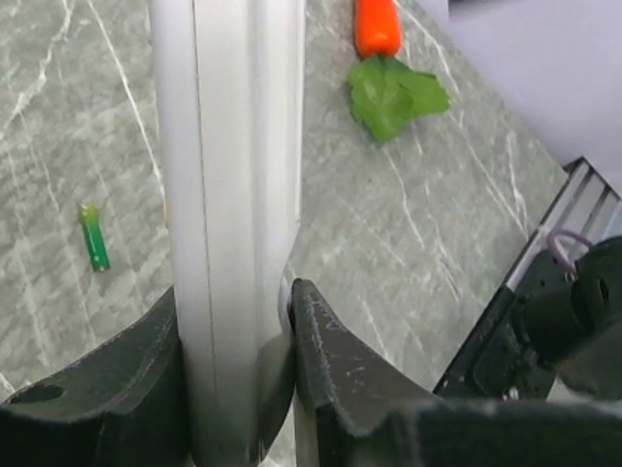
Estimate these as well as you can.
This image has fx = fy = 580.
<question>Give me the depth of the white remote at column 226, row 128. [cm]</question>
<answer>About 7.9 centimeters</answer>
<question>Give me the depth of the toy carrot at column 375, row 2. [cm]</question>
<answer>About 58.6 centimeters</answer>
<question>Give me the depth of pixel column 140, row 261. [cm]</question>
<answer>About 37.2 centimeters</answer>
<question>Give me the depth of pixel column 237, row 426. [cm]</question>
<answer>About 10.5 centimeters</answer>
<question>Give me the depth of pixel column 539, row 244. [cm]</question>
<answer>About 60.4 centimeters</answer>
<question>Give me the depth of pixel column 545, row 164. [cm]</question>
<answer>About 68.2 centimeters</answer>
